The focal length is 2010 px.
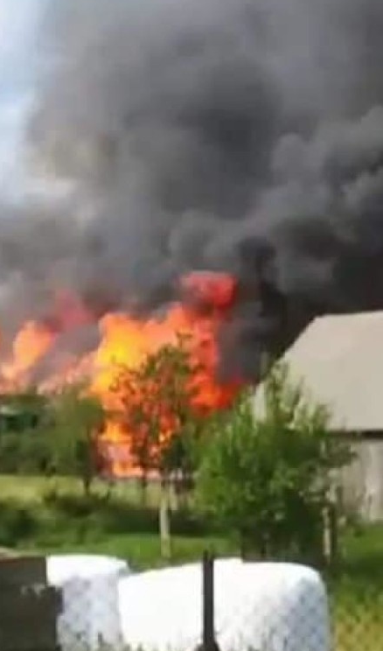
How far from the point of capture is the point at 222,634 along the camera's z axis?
14.2 meters

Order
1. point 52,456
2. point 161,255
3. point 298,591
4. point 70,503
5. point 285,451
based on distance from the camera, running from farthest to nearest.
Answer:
point 161,255, point 52,456, point 70,503, point 285,451, point 298,591

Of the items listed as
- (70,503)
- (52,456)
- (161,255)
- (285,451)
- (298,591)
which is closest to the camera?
(298,591)

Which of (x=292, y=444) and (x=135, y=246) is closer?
(x=292, y=444)

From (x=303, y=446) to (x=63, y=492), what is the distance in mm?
13709

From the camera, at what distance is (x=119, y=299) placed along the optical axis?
70114 mm

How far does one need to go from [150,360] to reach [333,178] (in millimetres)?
20451

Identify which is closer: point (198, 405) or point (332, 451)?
point (332, 451)

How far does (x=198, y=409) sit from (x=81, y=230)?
2592 cm

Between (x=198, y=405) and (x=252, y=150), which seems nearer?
(x=198, y=405)

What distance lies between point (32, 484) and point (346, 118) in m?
23.7

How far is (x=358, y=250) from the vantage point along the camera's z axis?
66252 millimetres

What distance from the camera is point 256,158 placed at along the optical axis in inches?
2749

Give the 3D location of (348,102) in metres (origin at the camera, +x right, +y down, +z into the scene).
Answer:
(5.41, -7.66, 69.70)

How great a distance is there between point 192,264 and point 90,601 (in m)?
52.7

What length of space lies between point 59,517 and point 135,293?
102 ft

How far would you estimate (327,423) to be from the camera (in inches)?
1295

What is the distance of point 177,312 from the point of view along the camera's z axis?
66.4 meters

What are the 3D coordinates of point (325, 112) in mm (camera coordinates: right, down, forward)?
(4569, -7239, 68799)

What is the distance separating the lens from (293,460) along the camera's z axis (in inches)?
1190

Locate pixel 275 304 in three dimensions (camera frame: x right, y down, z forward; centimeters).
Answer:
(281, -68, 6696)

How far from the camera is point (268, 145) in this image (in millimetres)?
69544

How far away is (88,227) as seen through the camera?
72.1 m
